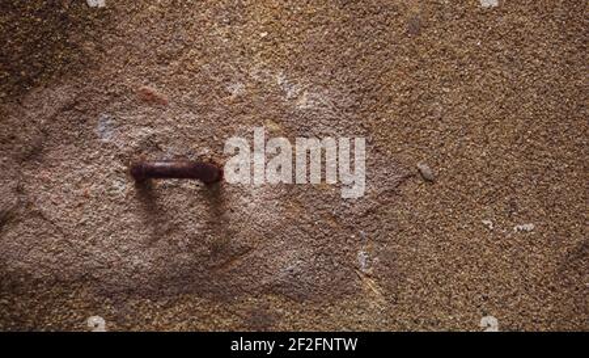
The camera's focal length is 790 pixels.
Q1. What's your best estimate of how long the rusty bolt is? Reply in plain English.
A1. From one end to the other, the rusty bolt is roughly 4.7 in.

